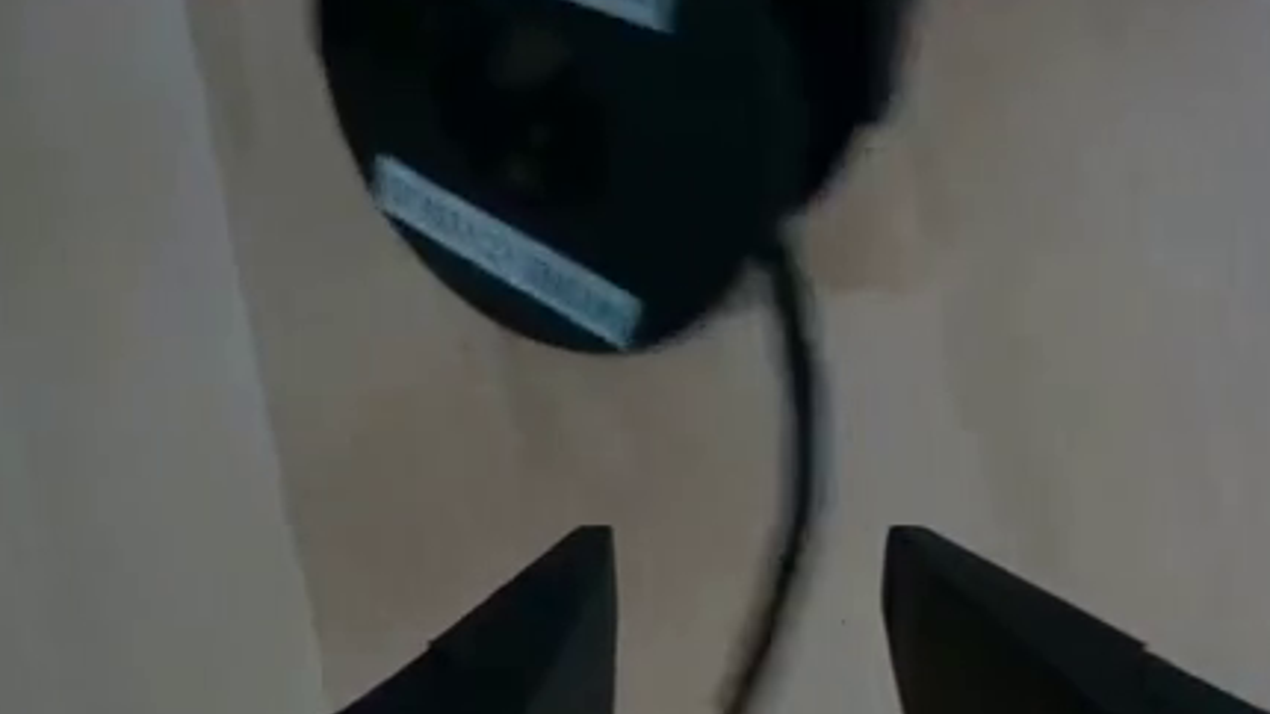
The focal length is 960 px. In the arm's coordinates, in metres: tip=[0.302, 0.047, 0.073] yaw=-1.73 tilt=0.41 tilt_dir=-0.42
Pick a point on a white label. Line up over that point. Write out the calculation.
White label: at (539, 272)
Where the gripper would land: (672, 511)
Gap right in the picture ~ -0.025 m
Gap up in the picture ~ 0.035 m
Picture right, in the arm's axes = (cos(yaw), sin(yaw)) = (cos(-1.73), sin(-1.73)) = (-0.159, -0.987)
Picture up, in the arm's axes = (-sin(yaw), cos(yaw)) = (0.987, -0.159)
Move = gap right * picture right + gap up * picture up = -0.025 * (-0.159, -0.987) + 0.035 * (0.987, -0.159) = (0.039, 0.019) m
Goal = tip + move = (0.302, 0.047) + (0.039, 0.019) = (0.341, 0.066) m
Length of the move = sqrt(0.039**2 + 0.019**2) = 0.043 m
Lined up to begin with (within 0.02 m)? 0.043 >= 0.02, so no
